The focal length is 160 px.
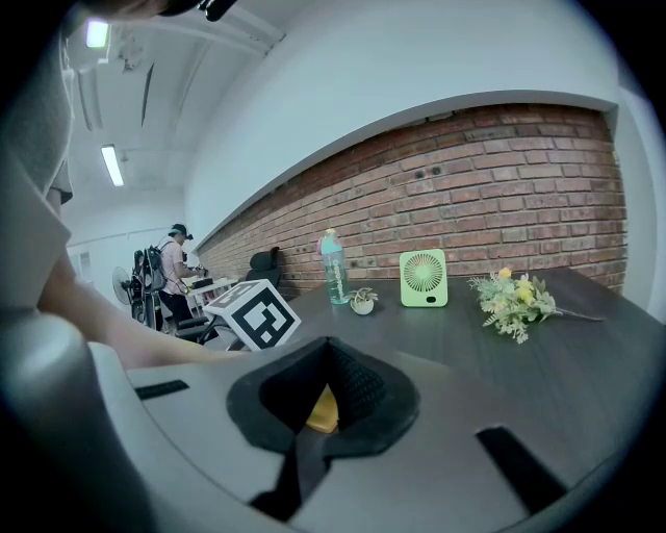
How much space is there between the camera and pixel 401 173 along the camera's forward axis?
1.961ft

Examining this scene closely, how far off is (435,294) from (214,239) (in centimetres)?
271.7

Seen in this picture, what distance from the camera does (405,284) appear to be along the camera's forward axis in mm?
445

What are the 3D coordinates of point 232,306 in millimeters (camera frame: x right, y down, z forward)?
(-92, 41, 129)

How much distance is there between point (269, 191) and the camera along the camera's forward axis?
1009 mm

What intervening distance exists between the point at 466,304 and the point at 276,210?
119.8 cm

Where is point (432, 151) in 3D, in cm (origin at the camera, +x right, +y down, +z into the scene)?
(41.4, -45.9, 50.2)

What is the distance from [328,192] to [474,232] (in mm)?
722

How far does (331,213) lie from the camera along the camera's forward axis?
84.2 cm

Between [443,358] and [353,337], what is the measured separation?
0.653ft

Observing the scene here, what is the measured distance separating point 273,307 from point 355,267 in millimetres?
691

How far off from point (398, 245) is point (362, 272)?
0.753 ft

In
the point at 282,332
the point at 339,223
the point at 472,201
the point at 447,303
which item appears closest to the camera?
the point at 282,332

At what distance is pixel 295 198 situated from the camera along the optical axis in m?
0.97

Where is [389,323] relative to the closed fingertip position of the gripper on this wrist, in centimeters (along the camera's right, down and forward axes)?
(15.6, 10.3, 27.0)

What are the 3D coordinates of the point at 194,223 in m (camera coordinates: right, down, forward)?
(-2.612, -0.750, 2.369)

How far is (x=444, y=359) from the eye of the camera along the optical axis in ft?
0.70

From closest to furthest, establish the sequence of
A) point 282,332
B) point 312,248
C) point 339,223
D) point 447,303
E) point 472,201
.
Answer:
point 282,332
point 447,303
point 472,201
point 339,223
point 312,248

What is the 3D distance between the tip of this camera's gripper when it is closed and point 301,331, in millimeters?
353

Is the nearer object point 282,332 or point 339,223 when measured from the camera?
point 282,332

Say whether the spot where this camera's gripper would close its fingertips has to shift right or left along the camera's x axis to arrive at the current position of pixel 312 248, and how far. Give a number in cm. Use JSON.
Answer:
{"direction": "left", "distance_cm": 11.3}

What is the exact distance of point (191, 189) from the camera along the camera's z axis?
223.1 centimetres

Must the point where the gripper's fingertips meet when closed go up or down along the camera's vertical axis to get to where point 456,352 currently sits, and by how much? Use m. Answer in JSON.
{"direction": "down", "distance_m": 0.110}

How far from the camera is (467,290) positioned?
412mm

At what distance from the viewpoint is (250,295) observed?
0.15 metres

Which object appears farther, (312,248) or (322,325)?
(312,248)
